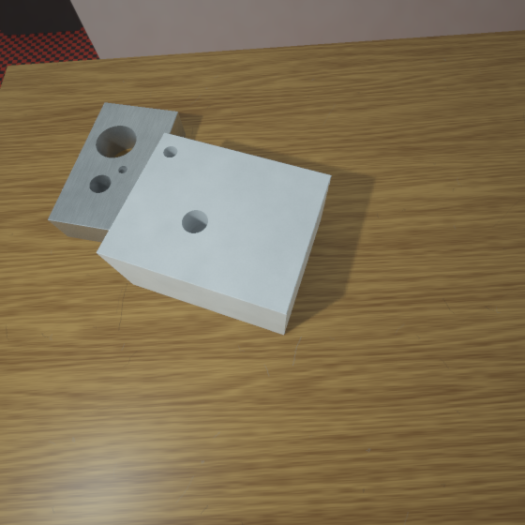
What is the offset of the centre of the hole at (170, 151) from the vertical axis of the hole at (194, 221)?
6.5 cm
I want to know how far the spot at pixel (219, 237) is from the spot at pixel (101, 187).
14.9 cm
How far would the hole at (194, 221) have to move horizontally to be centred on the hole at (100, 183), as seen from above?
11.0 cm
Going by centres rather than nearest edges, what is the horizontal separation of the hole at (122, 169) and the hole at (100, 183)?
2.3 cm
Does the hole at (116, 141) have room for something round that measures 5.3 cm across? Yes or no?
No
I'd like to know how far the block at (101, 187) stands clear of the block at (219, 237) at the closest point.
0.5 cm
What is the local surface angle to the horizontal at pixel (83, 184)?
0°
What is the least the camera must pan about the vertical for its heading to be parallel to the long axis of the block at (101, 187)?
16°
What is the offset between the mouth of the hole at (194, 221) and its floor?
2.2 cm
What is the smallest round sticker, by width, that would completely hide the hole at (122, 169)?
0.8 cm
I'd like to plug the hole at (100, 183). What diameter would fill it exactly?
1.8 cm
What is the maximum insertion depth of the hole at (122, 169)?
0.5 cm
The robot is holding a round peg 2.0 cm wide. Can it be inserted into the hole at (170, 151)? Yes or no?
No
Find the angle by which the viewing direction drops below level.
67°
